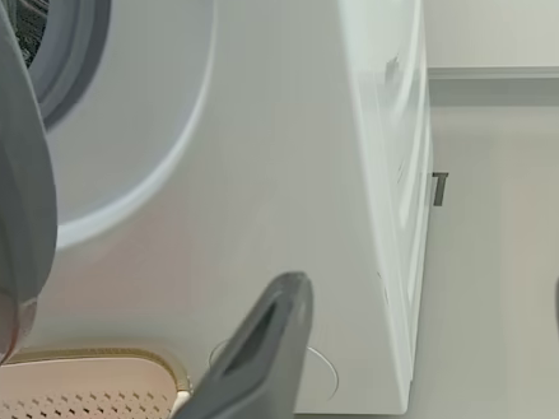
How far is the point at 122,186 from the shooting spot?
46.5 cm

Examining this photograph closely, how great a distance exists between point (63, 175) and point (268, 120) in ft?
0.546

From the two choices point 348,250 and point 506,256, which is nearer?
point 348,250

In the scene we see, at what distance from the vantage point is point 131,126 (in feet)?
1.433

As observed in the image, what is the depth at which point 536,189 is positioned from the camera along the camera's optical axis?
84.2cm

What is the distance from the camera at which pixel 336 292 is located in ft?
1.523

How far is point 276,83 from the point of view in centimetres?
37.5

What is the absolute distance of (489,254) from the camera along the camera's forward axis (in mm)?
751

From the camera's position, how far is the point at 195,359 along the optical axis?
0.540 meters

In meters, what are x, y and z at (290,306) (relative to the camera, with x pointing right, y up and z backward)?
(0.002, -0.015, -0.100)

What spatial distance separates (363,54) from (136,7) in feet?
0.424

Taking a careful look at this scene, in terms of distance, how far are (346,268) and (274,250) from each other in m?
0.052

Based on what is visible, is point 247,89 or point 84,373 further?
point 84,373

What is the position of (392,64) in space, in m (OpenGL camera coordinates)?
(0.088, 0.115, -0.499)

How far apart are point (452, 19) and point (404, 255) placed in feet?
1.769

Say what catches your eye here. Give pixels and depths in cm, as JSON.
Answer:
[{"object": "machine", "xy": [308, 97], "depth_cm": 37.5}]

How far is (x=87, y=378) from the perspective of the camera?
1.767 ft

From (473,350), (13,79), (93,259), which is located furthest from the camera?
(473,350)
